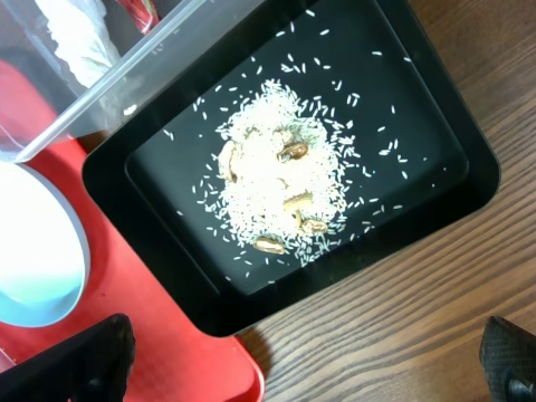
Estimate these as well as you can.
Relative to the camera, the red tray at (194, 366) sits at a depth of 37.7 cm.
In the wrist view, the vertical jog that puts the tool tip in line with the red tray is 24.4 cm down.
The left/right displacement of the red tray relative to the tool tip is 11.9 cm left.
